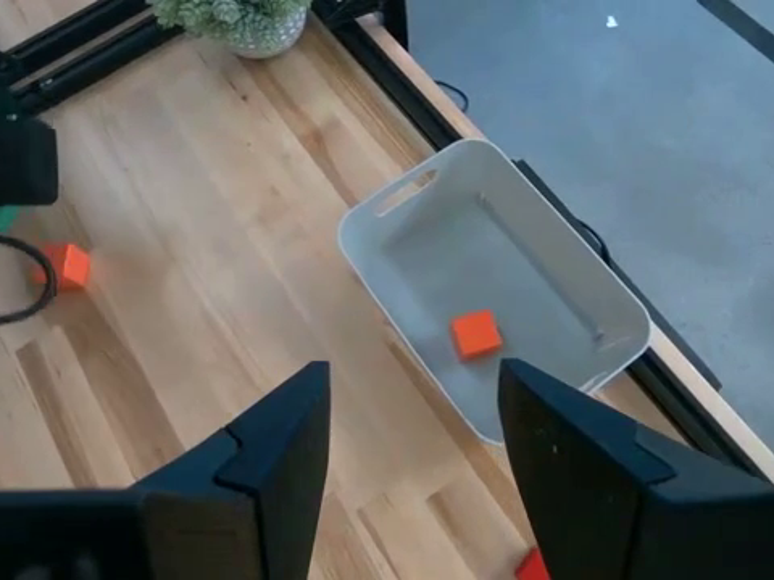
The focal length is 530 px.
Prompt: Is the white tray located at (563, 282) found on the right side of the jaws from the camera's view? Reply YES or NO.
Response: YES.

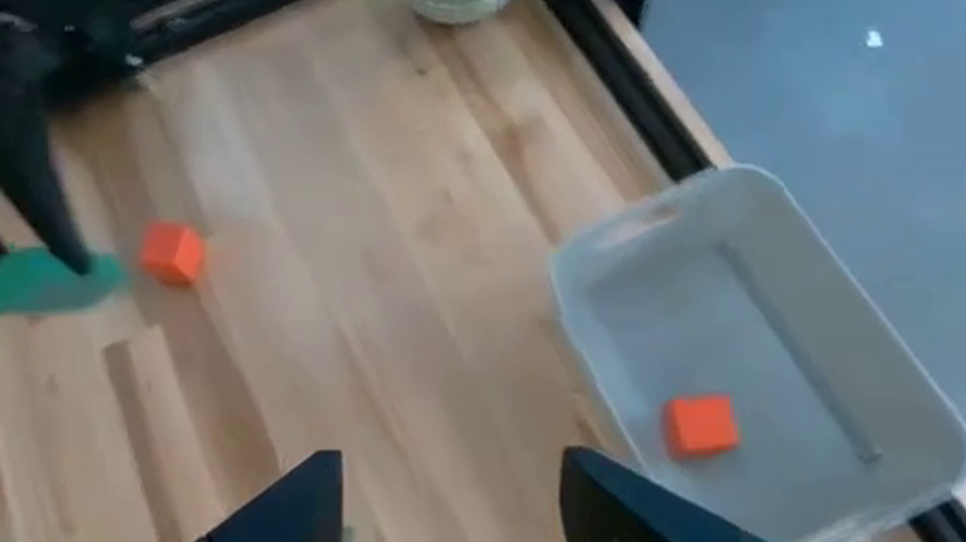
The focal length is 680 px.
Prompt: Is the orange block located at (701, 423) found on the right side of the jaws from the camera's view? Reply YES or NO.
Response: YES.

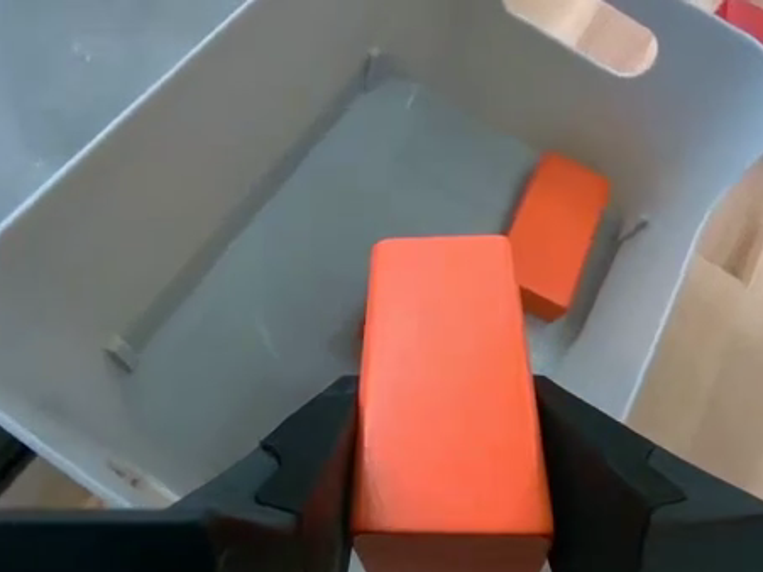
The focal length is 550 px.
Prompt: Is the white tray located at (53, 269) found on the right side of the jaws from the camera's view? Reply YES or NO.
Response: NO.

